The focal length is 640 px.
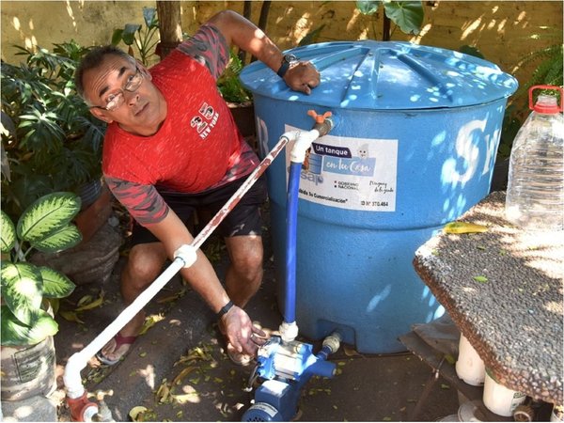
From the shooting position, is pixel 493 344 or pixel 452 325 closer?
pixel 493 344

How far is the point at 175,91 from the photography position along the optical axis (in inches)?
105

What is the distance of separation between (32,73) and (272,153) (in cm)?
150

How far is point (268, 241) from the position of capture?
4.05m

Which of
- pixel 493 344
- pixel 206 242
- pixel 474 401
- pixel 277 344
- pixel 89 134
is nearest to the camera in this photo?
pixel 493 344

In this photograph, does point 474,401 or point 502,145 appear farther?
point 502,145

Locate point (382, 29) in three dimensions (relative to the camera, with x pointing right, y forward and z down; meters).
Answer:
(0.82, 5.20, -1.49)

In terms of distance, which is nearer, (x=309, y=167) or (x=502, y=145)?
(x=309, y=167)

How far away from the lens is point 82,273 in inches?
134

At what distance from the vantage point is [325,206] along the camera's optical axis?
2770 mm

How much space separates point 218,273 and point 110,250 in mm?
643

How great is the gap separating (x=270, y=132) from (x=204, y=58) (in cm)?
43

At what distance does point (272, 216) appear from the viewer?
321 cm

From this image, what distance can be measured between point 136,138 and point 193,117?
279mm

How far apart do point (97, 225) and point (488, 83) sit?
7.16 feet

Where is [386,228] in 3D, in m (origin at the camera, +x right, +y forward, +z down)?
(0.45, 2.76, 0.08)

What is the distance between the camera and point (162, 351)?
3100 mm

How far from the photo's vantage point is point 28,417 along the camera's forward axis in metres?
2.50

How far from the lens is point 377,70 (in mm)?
2688

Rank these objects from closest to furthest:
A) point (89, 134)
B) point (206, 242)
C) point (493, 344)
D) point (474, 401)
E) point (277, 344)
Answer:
point (493, 344) → point (474, 401) → point (277, 344) → point (89, 134) → point (206, 242)

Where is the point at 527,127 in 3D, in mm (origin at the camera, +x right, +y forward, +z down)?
(955, 2475, -327)

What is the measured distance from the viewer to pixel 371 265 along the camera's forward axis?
2.86 metres

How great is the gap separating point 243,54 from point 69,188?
240 centimetres
